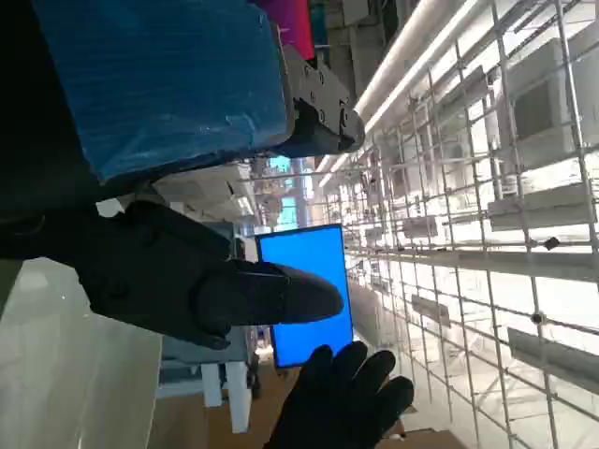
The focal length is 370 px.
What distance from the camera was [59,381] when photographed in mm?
296

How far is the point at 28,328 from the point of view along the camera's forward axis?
265mm

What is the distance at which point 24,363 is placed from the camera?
0.26m

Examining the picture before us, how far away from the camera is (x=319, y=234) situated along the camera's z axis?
4.532 ft

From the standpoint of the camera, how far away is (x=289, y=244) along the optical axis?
1360 mm

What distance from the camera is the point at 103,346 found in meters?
0.38

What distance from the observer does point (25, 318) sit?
0.26 m

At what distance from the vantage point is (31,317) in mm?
270

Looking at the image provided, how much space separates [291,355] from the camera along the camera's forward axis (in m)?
1.49
